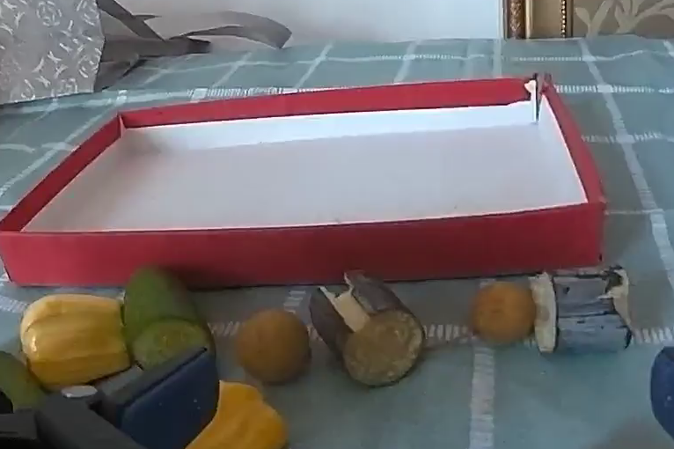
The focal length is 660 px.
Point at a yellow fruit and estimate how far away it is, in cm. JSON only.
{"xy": [270, 343], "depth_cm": 24.0}
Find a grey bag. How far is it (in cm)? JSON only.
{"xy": [21, 41], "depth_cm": 58.7}
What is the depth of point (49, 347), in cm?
23.2
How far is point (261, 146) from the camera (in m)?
0.455
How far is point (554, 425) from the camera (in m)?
0.223
